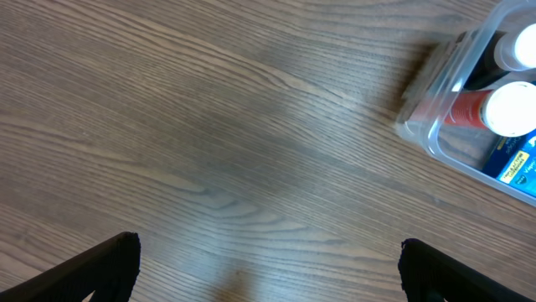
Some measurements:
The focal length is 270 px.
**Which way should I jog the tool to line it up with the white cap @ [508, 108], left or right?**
right

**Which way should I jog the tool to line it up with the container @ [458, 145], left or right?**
right

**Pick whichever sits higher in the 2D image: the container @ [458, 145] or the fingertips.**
the container @ [458, 145]

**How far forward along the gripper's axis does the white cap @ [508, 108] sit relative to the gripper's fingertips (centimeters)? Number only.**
9.7

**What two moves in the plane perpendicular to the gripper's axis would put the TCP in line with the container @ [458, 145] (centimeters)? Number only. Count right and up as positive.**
(21.9, -5.9)

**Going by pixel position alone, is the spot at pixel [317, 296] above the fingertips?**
no

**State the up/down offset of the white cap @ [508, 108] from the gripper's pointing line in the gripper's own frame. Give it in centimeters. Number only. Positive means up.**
2.1

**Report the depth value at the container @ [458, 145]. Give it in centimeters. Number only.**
31.2

